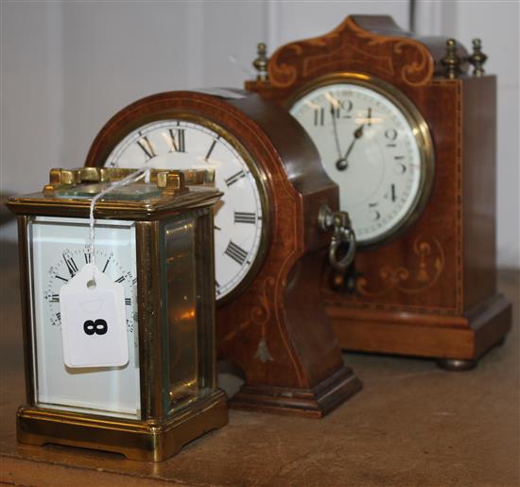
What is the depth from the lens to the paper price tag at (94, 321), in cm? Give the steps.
Edges: (90, 263), (98, 368)
True size parallel to the image plane: about 5.0 cm
Size in pixels = sqrt((98 - 90)^2 + (368 - 263)^2) = 105 px
Focal length: about 1580 px
Distance from the camera = focal length * true size / size in pixels = 1580 * 5.0 / 105 = 75.2 cm
